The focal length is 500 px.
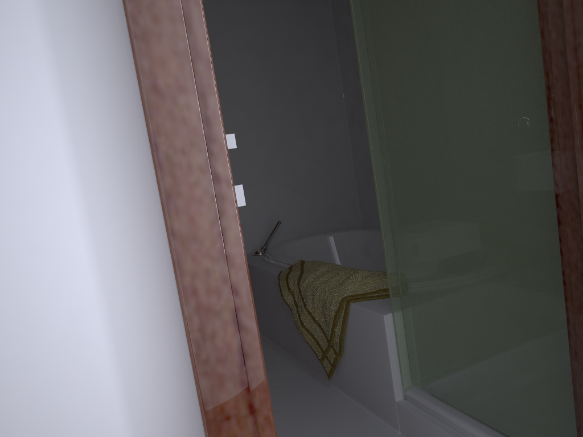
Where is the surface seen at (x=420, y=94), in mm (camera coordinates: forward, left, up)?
(1484, -379, 364)

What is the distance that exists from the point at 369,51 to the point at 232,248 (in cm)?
128

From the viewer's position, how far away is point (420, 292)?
5.48 feet

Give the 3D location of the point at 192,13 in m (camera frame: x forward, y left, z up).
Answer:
(0.54, 0.11, 0.22)

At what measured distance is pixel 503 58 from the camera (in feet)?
3.93

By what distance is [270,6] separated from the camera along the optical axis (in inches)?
135

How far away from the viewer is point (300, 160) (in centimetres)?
358

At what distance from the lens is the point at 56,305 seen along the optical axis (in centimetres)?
55

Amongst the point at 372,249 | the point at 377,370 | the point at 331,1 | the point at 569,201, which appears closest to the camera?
the point at 569,201

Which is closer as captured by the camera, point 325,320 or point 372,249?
point 325,320

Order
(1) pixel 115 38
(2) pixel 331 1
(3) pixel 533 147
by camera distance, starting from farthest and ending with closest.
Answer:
(2) pixel 331 1, (3) pixel 533 147, (1) pixel 115 38

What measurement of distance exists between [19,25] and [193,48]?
0.58 ft

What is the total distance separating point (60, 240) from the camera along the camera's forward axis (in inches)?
21.4

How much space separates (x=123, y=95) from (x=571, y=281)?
932mm

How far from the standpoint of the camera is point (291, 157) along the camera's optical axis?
3.55 metres

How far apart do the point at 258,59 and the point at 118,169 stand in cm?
302

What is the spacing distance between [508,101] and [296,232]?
2.46 meters

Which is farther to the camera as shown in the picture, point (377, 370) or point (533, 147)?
point (377, 370)

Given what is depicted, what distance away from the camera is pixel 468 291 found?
4.80 feet

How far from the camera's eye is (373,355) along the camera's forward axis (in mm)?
1915

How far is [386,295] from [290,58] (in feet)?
6.92

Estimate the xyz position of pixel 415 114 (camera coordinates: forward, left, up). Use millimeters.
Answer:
(1522, -373, 315)

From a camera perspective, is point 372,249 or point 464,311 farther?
point 372,249
